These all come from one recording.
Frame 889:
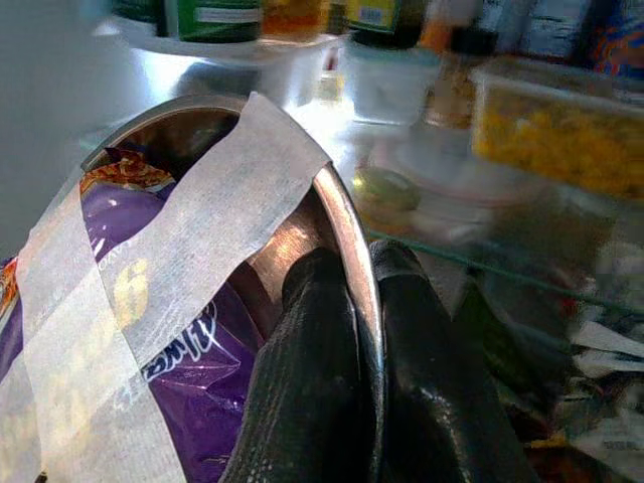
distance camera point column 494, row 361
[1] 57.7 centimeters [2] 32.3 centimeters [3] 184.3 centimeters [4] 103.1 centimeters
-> 2
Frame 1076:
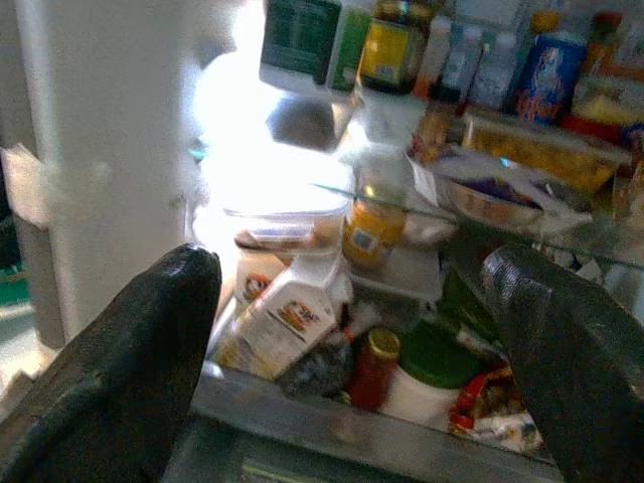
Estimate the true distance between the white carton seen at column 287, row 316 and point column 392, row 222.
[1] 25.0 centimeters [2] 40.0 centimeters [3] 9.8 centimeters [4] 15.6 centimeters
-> 4
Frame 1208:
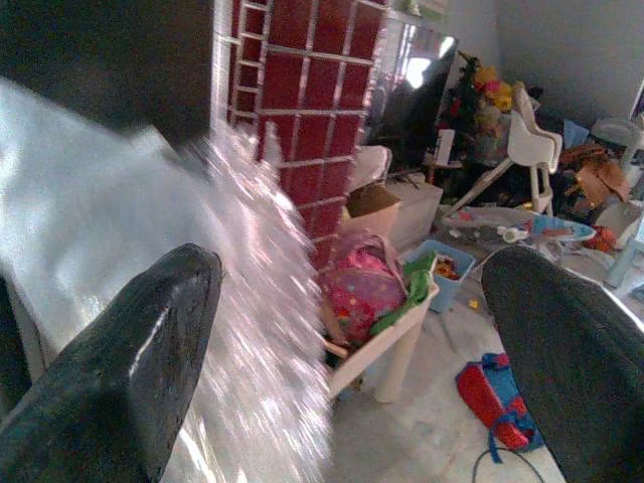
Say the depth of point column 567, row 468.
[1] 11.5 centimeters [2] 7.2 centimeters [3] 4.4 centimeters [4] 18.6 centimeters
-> 2
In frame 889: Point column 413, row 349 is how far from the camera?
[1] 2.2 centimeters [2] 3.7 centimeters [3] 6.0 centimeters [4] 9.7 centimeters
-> 3
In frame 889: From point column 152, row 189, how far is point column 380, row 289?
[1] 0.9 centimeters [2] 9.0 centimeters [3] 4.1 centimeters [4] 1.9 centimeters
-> 2
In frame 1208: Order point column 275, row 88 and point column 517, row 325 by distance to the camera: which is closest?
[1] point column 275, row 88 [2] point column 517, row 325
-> 2
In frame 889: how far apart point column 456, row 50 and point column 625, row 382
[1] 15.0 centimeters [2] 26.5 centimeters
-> 2
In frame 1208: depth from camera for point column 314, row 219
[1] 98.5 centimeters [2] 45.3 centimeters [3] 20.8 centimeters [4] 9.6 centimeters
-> 2
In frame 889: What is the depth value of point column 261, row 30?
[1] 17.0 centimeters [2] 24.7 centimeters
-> 2
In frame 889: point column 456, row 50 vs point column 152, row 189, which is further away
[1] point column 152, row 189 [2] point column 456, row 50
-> 2
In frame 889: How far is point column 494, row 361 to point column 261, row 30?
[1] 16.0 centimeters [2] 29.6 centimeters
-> 2
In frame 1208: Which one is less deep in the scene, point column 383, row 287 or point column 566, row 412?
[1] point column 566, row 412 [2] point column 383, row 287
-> 1
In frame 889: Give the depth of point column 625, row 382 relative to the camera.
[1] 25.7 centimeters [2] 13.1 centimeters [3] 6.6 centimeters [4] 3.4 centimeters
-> 1
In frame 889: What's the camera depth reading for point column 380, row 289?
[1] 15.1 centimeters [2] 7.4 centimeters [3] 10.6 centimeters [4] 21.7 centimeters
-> 2
